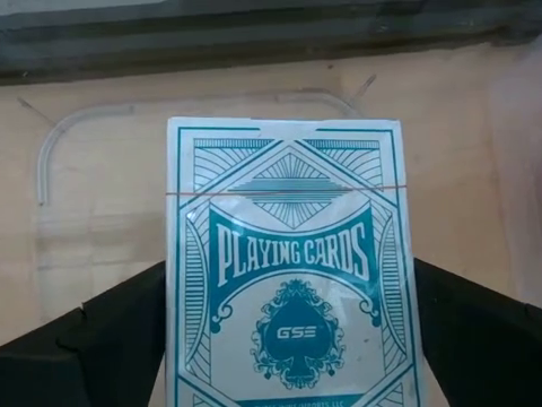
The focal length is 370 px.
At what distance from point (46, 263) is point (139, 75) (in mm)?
87

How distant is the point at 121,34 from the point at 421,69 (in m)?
0.130

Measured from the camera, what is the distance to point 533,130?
0.558ft

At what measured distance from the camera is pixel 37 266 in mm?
140

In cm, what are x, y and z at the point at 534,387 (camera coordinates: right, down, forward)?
(4.4, 3.1, 6.3)

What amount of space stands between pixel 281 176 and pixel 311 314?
1.33 inches

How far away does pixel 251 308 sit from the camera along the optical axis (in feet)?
0.278

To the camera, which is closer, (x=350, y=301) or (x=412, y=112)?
(x=350, y=301)

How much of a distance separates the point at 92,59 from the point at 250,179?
0.103 metres

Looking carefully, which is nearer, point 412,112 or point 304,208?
point 304,208

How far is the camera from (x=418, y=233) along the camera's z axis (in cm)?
15.8

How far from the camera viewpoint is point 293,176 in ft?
0.301

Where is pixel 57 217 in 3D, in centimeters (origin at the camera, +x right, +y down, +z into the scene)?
(-8.7, 0.6, 14.3)

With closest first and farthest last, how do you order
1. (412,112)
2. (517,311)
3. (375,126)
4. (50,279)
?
(517,311) < (375,126) < (50,279) < (412,112)

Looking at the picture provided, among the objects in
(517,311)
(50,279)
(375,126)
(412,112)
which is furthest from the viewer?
(412,112)

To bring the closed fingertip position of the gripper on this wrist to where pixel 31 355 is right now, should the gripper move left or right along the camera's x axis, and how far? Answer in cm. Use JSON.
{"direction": "left", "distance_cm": 4.2}

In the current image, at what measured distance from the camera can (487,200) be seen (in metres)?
0.163

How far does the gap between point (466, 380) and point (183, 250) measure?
6.8 cm

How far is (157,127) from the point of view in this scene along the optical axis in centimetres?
15.2

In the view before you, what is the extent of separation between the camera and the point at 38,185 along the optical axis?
0.144 meters

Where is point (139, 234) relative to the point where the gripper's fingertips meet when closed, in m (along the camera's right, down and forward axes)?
(-0.058, -0.008, 0.036)

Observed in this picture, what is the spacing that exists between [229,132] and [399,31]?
11.0cm

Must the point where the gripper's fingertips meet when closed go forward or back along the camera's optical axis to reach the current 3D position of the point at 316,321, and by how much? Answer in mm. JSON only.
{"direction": "back", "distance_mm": 24}

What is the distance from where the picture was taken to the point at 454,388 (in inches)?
3.29

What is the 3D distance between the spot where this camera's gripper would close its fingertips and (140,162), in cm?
8.0

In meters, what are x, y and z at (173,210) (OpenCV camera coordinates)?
(-0.024, 0.002, 0.087)

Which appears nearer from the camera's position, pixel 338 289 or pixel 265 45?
pixel 338 289
